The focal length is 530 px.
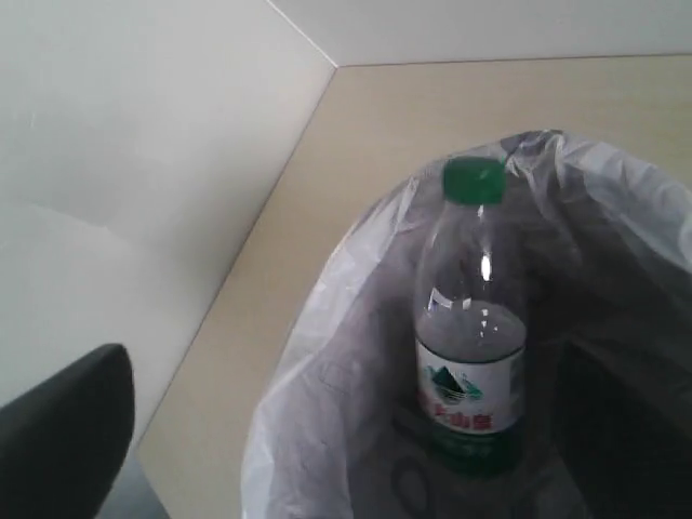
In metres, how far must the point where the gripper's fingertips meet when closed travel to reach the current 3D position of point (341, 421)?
0.224

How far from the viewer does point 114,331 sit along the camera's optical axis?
720 millimetres

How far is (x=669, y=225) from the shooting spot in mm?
205

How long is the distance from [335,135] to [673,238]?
2.018ft

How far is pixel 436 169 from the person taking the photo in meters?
0.287

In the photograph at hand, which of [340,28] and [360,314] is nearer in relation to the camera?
[360,314]

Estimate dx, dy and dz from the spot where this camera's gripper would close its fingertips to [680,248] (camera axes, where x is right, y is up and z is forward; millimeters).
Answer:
(125, 28, 79)

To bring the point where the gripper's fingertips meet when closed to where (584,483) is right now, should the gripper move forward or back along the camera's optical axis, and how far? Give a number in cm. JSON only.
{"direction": "back", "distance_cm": 2.9}

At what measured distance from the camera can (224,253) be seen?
802 mm

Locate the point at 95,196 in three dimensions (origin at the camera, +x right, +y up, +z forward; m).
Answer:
(-0.303, 0.051, 0.653)

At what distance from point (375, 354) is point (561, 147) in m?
0.178

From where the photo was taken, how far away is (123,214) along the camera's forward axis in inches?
26.85

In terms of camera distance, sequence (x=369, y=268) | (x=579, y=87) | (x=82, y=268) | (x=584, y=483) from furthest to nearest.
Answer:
(x=82, y=268), (x=579, y=87), (x=369, y=268), (x=584, y=483)

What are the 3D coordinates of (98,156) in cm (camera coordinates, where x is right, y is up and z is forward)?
(-29.4, 9.8, 64.3)

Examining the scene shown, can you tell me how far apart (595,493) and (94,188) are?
666 mm

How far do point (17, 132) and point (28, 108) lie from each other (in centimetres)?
2.8

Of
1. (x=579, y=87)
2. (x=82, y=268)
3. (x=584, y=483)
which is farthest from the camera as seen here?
(x=82, y=268)

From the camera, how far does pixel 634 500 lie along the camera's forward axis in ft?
0.243

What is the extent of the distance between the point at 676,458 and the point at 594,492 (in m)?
0.018

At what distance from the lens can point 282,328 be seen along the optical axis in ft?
2.249

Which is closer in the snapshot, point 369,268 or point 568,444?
point 568,444

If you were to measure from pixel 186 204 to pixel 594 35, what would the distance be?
1.737 feet

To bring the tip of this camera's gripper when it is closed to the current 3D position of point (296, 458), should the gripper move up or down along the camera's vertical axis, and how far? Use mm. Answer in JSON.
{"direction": "down", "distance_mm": 89}

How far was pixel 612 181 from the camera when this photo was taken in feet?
0.767

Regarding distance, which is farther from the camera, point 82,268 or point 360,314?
point 82,268

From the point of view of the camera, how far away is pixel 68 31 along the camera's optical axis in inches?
23.18

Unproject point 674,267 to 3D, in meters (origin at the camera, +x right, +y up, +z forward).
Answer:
(0.130, -0.012, 0.213)
